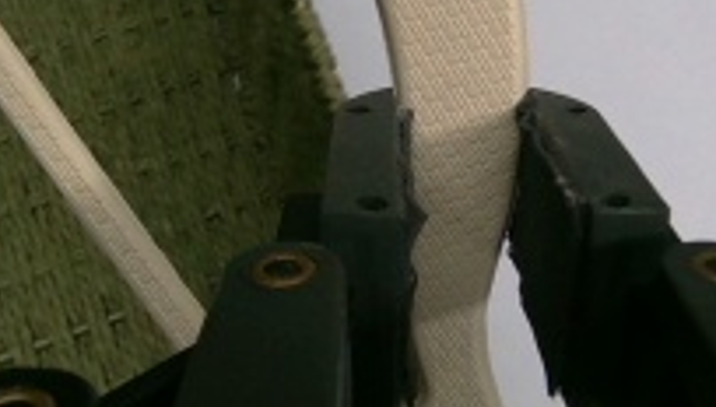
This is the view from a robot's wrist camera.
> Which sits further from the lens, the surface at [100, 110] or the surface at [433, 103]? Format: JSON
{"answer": "surface at [100, 110]"}
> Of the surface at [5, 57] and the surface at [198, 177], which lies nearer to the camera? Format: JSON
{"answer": "surface at [5, 57]"}
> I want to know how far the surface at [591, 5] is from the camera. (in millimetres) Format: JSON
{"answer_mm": 328}
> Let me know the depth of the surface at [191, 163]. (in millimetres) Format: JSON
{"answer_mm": 282}
